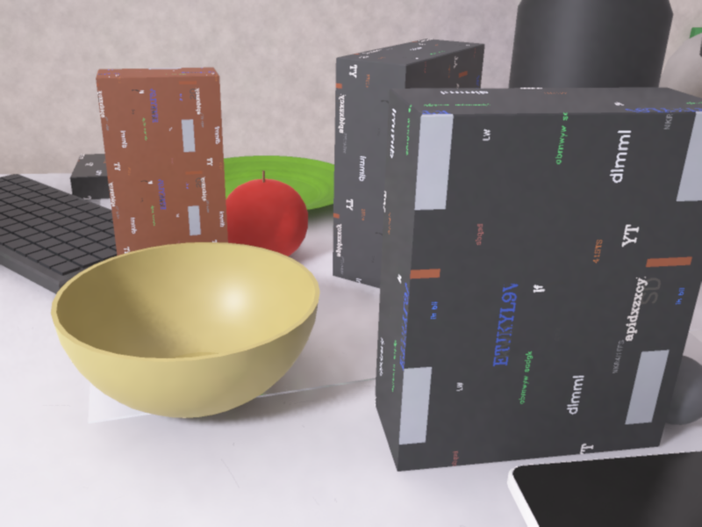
- Along the viewing direction, how far away is the bowl located at <187, 321>, in cm? Roughly is fine.
- 50 centimetres
- need distance the keyboard located at <51, 232> to the bowl located at <187, 321>
Use cm. Roughly is fine.
- 23 centimetres
- Estimate depth: the box located at <163, 155>. Use cm. Roughly is fine.
- 50 centimetres
- Quick one: the keyboard located at <51, 232> nearer the lens than the point at <199, 115>?
- no
- Please report the distance between the lens and the point at <389, 493>. Use cm. Roughly is fine.
- 37 centimetres
- So which is further, the point at <431, 189> or the point at <134, 285>?
- the point at <134, 285>
- Along the viewing direction, how far away is the point at <507, 91>, in cm? Roughly is fine.
- 36 centimetres
